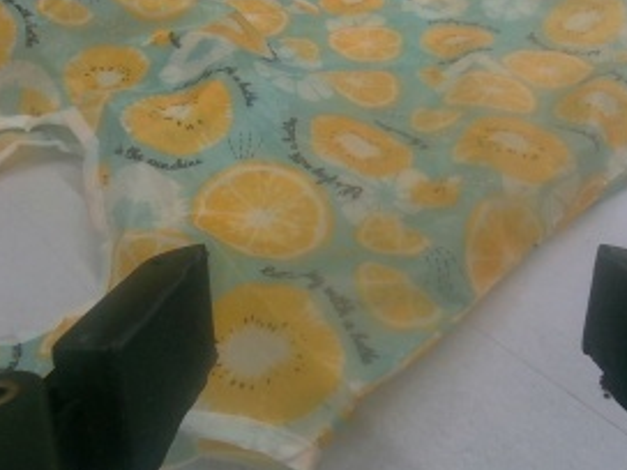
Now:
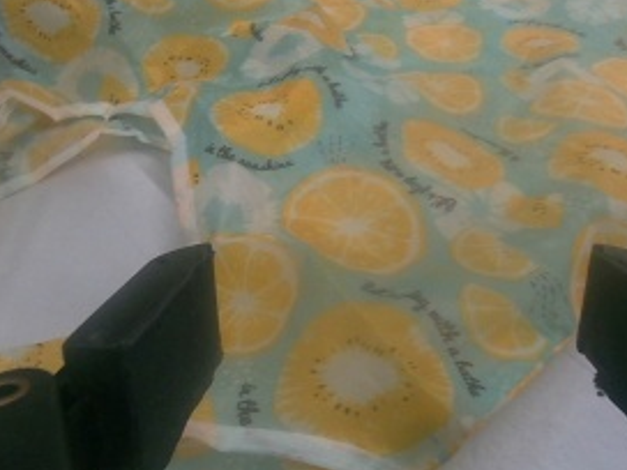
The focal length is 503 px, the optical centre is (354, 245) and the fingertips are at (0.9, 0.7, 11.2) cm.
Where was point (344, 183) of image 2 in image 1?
[253, 177]
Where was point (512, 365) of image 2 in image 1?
[408, 334]
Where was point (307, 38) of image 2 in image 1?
[222, 42]
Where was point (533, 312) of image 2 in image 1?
[429, 284]
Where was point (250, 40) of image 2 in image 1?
[169, 47]
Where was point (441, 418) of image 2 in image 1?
[331, 384]
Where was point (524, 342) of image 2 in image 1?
[421, 313]
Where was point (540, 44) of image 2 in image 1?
[457, 41]
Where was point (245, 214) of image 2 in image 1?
[154, 212]
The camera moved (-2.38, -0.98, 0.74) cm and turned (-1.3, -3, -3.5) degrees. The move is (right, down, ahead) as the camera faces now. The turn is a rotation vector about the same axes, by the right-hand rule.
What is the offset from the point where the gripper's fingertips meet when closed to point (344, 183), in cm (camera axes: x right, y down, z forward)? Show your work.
Same point in image 1: (253, 177)
Lens distortion: small
Corrected for the turn = (253, 177) rotated by (1.3, 3, 3.5) degrees = (284, 161)
Disparity in x = 284 - 344 = -60 px
Pixels from centre = 284 - 354 = -70 px
Depth = (focal length · move right - pixels from centre · move ahead) / disparity = (503 · (-2.38) - (-70) · 0.74) / (-60) = (-1197.14 - (-51.8)) / (-60) = -1145.34 / (-60) = 19.1 cm
Right of the camera = (x - centre x) · depth / focal length = (344 - 354) · 19.1 / 503 = -0.4 cm
Down from the camera = (y - centre y) · depth / focal length = (183 - 245) · 19.1 / 503 = -2.4 cm
Offset = (right, down, depth) - fingertips = (-0.4, -2.4, 19.1) - (0.9, 0.7, 11.2) = (-1.3, -3.1, 7.9) cm
Between the fingers? no
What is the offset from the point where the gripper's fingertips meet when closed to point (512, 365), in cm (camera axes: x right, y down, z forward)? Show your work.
Same point in image 1: (408, 334)
Lens distortion: small
Corrected for the turn = (408, 334) rotated by (1.3, 3, 3.5) degrees = (429, 327)
Disparity in x = 429 - 512 = -83 px
Pixels from centre = 429 - 354 = 75 px
Depth = (focal length · move right - pixels from centre · move ahead) / disparity = (503 · (-2.38) - 75 · 0.74) / (-83) = (-1197.14 - 55.5) / (-83) = -1252.64 / (-83) = 15.1 cm
Right of the camera = (x - centre x) · depth / focal length = (512 - 354) · 15.1 / 503 = 4.7 cm
Down from the camera = (y - centre y) · depth / focal length = (365 - 245) · 15.1 / 503 = 3.6 cm
Offset = (right, down, depth) - fingertips = (4.7, 3.6, 15.1) - (0.9, 0.7, 11.2) = (3.8, 2.9, 3.9) cm
Between the fingers? no
